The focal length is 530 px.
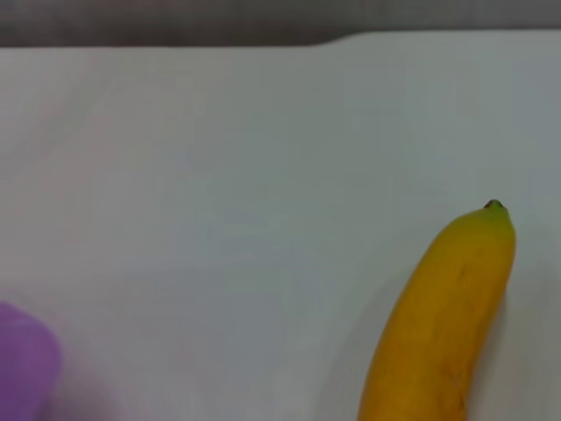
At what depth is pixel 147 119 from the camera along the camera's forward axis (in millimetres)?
427

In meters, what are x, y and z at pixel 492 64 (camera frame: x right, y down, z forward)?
(0.164, -0.118, 0.428)

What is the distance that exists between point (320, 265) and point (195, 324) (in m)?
0.082

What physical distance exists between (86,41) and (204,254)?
334 millimetres

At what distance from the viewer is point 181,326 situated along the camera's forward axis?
30.8cm

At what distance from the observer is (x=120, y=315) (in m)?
0.315

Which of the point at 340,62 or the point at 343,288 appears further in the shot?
the point at 340,62

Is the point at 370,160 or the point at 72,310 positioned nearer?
the point at 72,310

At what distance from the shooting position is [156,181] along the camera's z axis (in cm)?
38.1

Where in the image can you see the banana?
(442, 324)

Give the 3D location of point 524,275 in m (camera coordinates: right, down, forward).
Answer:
(0.140, 0.038, 0.316)

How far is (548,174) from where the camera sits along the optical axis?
1.164ft

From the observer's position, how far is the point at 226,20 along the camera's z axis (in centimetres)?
50.5

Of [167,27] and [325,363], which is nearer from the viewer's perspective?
[325,363]

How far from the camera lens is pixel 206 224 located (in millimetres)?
353

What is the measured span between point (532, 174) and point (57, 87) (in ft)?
1.289

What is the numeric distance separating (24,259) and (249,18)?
0.966ft

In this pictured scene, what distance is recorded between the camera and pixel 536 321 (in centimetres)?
29.9
